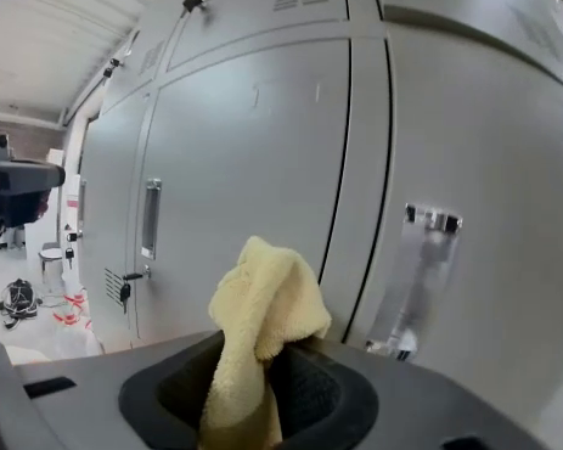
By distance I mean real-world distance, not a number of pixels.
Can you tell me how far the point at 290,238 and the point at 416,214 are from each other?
92 mm

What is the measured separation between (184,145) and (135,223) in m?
0.141

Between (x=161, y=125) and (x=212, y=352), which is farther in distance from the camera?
(x=161, y=125)

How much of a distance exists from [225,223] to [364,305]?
0.443 feet

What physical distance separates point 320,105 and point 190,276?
20.9 centimetres

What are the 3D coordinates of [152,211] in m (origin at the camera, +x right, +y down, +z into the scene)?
(-0.169, -0.021, 0.207)

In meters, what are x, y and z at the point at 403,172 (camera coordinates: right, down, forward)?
(0.085, -0.037, 0.118)

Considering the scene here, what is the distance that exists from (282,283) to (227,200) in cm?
11.0

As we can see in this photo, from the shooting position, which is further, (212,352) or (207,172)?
(207,172)

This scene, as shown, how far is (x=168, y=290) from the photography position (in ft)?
0.645

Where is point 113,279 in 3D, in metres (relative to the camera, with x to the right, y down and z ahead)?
(-0.310, 0.098, 0.247)

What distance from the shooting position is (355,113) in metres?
0.129

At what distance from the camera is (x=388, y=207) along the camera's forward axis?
121mm

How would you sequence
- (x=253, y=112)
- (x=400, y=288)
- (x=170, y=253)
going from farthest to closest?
1. (x=170, y=253)
2. (x=253, y=112)
3. (x=400, y=288)

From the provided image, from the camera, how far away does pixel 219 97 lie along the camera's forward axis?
171mm

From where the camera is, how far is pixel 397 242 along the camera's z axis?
0.388 feet

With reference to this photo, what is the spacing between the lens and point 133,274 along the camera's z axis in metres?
0.200

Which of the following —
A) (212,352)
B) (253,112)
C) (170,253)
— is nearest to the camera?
(212,352)

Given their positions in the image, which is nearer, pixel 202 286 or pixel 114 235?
pixel 202 286

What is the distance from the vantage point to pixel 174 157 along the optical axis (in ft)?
0.632

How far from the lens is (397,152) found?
0.391ft

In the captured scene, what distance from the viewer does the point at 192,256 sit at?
0.592 ft

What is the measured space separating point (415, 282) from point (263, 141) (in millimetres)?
160
